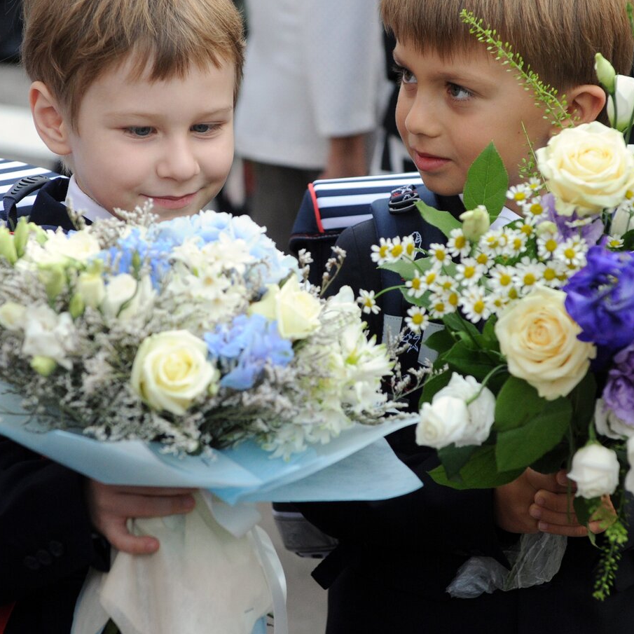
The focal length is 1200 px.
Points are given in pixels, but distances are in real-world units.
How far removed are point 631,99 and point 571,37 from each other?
16.5 inches

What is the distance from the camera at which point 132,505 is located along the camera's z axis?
1601mm

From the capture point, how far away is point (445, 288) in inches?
60.4

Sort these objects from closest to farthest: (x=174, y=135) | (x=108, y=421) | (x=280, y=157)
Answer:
(x=108, y=421) < (x=174, y=135) < (x=280, y=157)

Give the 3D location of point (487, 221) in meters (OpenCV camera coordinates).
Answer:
(0.21, -0.12, 1.51)

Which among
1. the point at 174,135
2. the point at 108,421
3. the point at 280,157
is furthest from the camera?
the point at 280,157

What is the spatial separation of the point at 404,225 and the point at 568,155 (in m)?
0.58

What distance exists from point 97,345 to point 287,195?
270cm

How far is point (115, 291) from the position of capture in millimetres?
1379

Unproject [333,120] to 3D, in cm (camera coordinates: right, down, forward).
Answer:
(5, -61, 372)

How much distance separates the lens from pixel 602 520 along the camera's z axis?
62.8 inches

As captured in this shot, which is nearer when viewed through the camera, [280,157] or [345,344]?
[345,344]

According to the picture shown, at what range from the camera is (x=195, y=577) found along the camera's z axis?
1590 millimetres

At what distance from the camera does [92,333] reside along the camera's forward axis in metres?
1.40

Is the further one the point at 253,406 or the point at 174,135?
the point at 174,135

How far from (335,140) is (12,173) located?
1.82 metres

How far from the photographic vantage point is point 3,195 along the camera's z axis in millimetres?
1967

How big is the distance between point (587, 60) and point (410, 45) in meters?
0.30

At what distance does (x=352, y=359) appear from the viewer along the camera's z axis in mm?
1516

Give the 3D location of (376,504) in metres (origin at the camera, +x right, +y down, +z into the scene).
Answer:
(0.09, 0.29, 1.86)

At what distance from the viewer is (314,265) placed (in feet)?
7.13

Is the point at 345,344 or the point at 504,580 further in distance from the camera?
the point at 504,580

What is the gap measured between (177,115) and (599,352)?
76 cm
